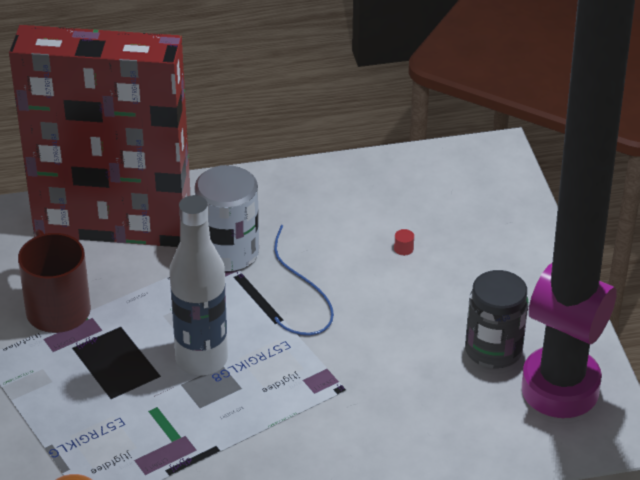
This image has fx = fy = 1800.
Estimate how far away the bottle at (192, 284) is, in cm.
196.7
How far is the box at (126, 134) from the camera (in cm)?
210.5
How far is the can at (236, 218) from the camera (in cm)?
217.4
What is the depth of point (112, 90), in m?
2.02
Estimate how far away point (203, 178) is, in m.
2.10
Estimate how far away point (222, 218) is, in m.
2.09
